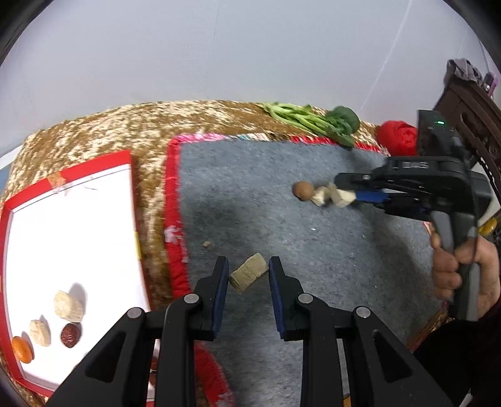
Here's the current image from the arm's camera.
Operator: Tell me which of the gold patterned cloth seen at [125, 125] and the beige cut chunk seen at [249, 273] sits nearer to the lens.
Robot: The beige cut chunk
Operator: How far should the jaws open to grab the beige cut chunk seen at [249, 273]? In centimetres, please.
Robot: About 1.3 centimetres
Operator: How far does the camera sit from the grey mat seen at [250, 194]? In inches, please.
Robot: About 8.5 inches
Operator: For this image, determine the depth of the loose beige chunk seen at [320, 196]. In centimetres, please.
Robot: About 22.8 centimetres
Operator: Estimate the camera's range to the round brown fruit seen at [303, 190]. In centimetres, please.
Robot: About 22.8 centimetres
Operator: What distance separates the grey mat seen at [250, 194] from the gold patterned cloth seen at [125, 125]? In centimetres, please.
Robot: About 22.5 centimetres
